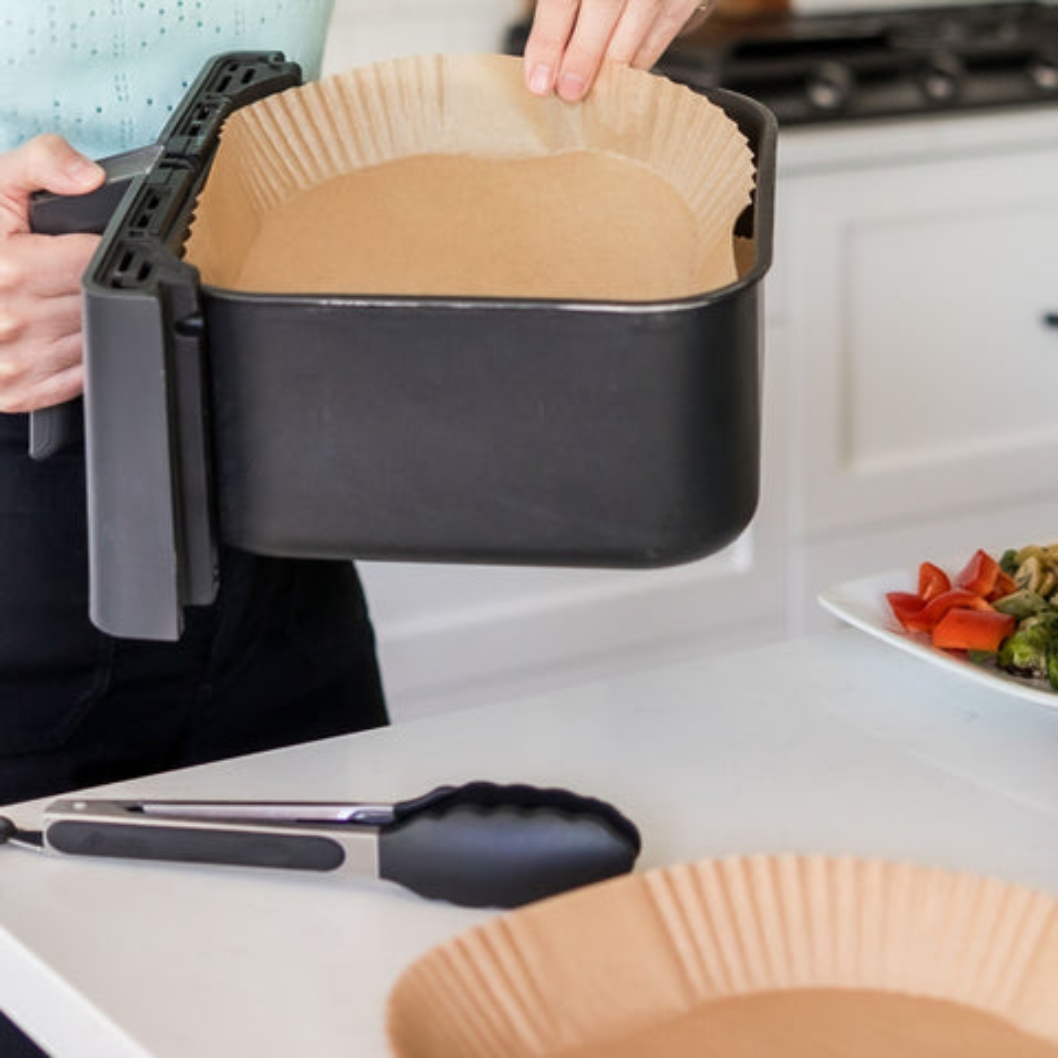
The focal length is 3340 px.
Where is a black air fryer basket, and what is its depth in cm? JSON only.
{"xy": [391, 404], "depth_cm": 117.7}
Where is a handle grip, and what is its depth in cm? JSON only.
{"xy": [69, 223], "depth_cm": 142.0}
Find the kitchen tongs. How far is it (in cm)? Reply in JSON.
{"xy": [373, 836], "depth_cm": 128.5}
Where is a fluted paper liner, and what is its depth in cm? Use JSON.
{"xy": [477, 188], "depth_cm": 140.3}
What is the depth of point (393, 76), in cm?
141.4
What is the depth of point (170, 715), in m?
1.61
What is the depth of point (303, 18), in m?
1.61
